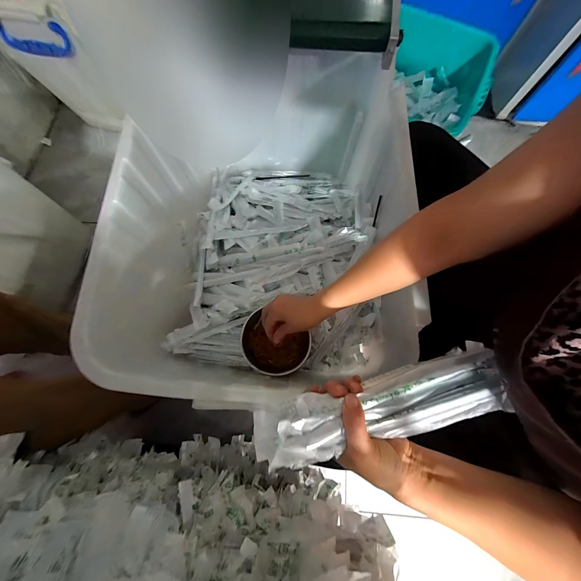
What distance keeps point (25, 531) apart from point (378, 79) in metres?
0.925

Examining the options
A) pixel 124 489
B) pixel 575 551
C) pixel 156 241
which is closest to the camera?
pixel 575 551

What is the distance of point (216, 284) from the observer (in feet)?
2.094

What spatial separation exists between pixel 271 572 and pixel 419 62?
3.847ft

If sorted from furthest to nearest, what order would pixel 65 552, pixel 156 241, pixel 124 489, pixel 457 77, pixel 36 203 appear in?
pixel 457 77 > pixel 36 203 > pixel 156 241 > pixel 124 489 > pixel 65 552

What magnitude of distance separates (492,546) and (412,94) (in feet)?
3.407

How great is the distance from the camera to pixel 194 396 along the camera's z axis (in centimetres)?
34.3

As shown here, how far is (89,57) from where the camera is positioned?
0.649m

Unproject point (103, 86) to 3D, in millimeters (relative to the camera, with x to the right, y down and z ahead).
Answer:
(-535, -585, 719)

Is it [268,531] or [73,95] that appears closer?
[268,531]

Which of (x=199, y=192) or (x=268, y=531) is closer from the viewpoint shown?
(x=268, y=531)

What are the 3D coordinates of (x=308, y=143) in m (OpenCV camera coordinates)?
(0.057, -0.456, 0.780)

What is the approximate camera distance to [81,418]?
1.458 ft

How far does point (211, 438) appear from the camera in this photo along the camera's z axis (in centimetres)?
48.5

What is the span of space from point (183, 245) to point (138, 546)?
22.12 inches

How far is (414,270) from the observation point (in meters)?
0.315

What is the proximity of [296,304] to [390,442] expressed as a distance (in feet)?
0.667

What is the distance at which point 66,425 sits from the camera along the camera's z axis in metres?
0.427

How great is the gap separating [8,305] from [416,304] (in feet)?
2.394

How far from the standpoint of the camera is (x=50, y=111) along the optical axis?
3.031 ft

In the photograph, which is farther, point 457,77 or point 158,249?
point 457,77

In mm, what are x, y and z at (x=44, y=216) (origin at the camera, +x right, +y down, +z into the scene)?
(-669, -203, 683)

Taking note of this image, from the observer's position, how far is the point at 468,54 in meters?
0.707
